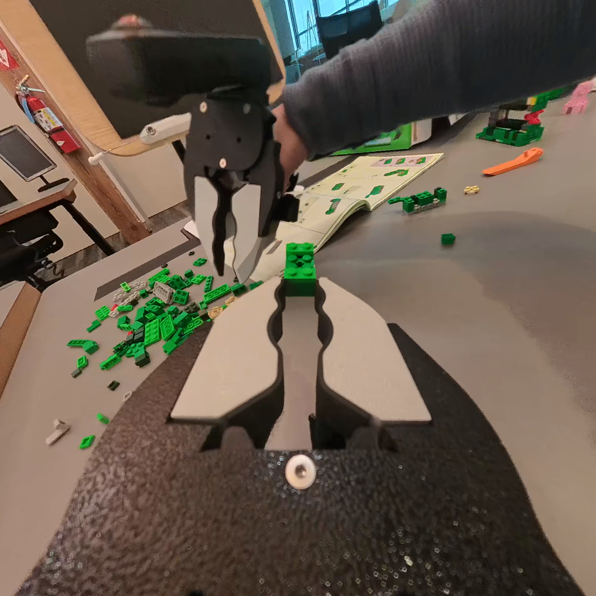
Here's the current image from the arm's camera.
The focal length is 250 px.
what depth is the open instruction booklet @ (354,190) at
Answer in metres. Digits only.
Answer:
0.419
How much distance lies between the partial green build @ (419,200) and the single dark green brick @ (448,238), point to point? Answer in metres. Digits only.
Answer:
0.084
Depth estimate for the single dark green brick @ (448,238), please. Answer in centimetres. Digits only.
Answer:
25.2
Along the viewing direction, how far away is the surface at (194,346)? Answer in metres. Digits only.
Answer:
0.084
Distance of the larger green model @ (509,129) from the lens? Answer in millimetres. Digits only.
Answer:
387
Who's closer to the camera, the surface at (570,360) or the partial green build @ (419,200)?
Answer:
surface at (570,360)
